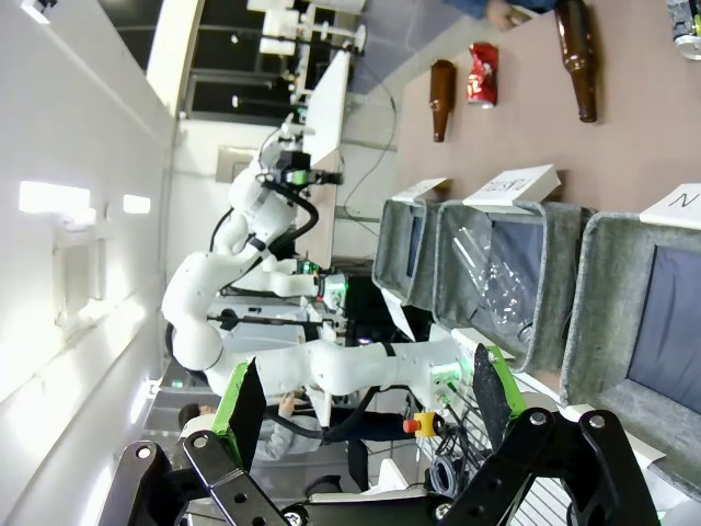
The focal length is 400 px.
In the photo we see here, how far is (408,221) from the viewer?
1.014 meters

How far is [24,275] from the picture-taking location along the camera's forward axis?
173.9 cm

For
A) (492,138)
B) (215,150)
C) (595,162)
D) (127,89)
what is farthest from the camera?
(215,150)

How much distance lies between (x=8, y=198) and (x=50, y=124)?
2.105ft

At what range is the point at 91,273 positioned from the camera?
2.753m

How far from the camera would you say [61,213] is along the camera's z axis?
2.187m

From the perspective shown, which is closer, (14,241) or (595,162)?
(595,162)

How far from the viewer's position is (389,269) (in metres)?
1.046

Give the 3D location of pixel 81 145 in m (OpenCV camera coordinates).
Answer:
(-1.985, -0.919, 2.383)

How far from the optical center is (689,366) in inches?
11.86

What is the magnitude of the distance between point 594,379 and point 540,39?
20.97 inches

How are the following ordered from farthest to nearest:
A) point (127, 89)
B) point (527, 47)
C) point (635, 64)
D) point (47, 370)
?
1. point (127, 89)
2. point (47, 370)
3. point (527, 47)
4. point (635, 64)

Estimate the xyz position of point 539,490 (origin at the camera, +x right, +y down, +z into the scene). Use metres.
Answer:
(0.386, 0.450, 0.664)

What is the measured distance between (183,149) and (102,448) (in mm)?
3900

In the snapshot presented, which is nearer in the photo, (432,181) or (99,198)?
(432,181)

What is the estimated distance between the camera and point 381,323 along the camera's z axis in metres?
2.215

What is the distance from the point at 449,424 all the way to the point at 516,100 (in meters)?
0.810

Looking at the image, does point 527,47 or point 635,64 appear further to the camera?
point 527,47

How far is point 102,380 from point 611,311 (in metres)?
3.609

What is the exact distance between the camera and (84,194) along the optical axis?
8.372 ft

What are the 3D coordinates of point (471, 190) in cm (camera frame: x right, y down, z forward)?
(24.4, -16.0, 76.9)

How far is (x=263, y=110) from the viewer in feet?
16.467

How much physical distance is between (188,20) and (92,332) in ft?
12.443
